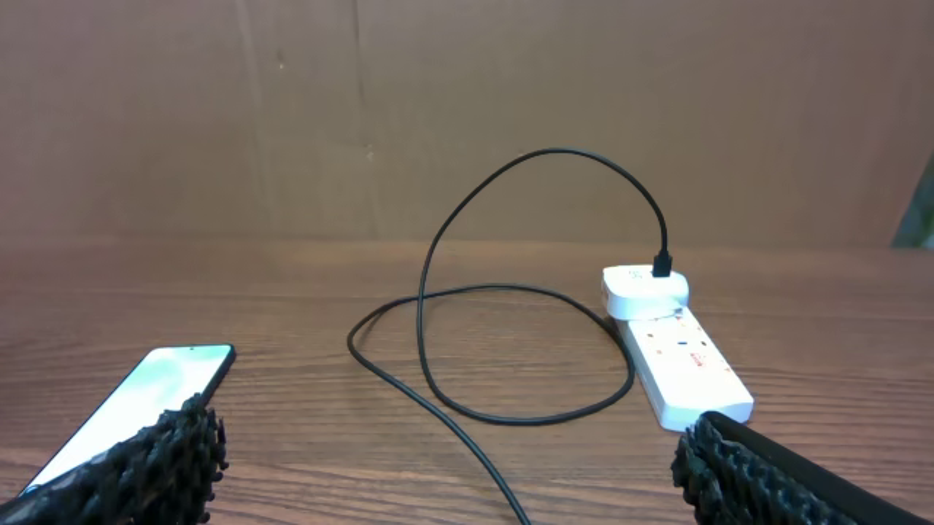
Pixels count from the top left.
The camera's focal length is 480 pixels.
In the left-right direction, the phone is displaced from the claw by 233 mm to the left.
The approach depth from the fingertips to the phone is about 239 mm.
